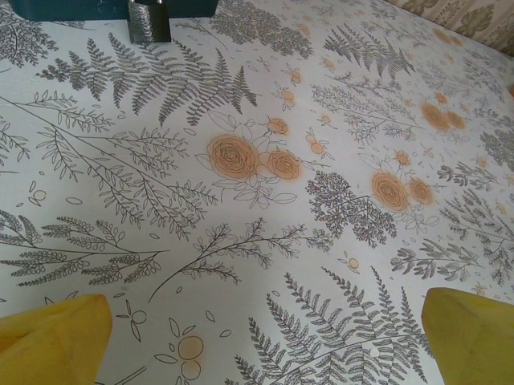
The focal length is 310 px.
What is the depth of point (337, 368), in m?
0.18
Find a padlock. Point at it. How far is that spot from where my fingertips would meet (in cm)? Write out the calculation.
Where the fingertips would meet: at (265, 307), depth: about 9.4 cm
Padlock: at (149, 18), depth: about 23.9 cm
Forward = object depth - fingertip depth = 23.9 - 9.4 = 14.5 cm
Right of the fingertips: about -8.7 cm
Down from the fingertips: about -16.9 cm
Straight-line distance = sqrt(forward^2 + right^2 + down^2) = sqrt(14.5^2 + (-8.7)^2 + (-16.9)^2) = 23.9 cm
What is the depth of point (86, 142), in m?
0.19
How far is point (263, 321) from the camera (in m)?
0.18
